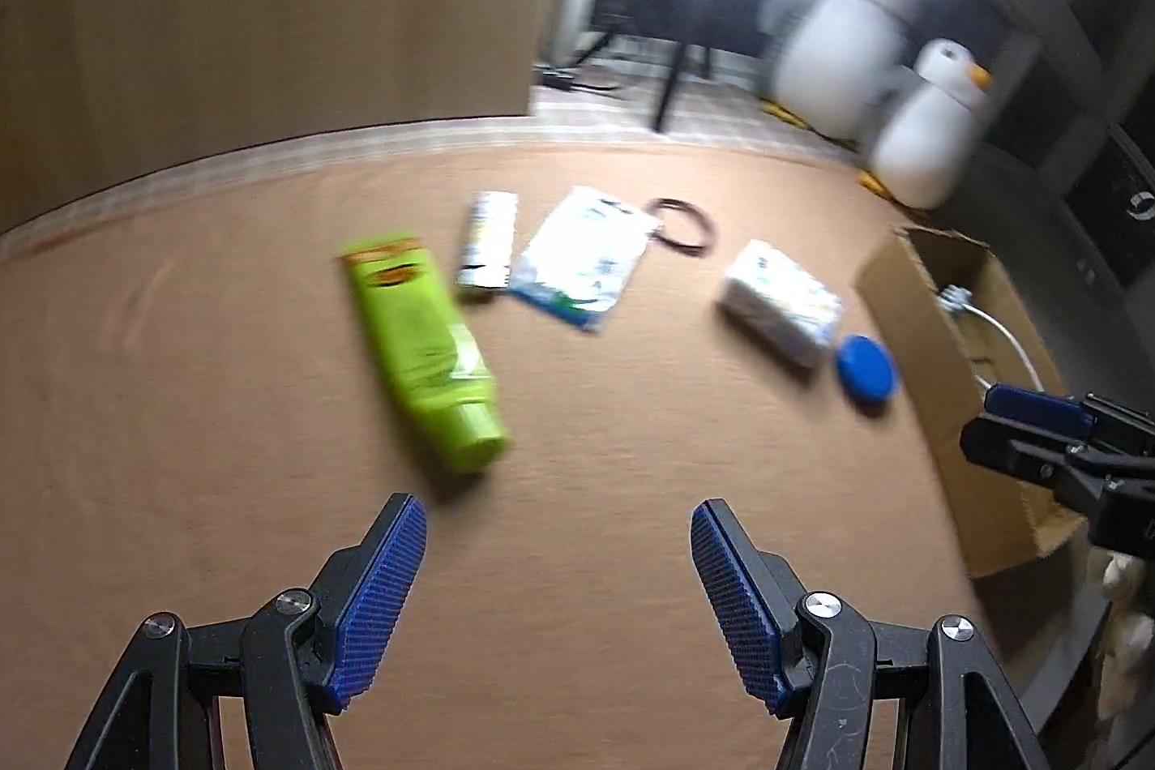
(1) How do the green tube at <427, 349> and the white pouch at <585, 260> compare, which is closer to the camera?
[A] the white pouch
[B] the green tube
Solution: B
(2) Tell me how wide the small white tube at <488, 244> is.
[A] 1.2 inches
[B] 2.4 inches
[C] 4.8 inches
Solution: A
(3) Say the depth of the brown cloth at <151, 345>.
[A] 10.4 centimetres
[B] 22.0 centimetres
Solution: B
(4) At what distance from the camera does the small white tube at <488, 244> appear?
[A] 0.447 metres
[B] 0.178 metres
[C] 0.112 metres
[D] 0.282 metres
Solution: D
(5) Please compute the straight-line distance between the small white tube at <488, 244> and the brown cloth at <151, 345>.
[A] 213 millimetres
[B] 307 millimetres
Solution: A
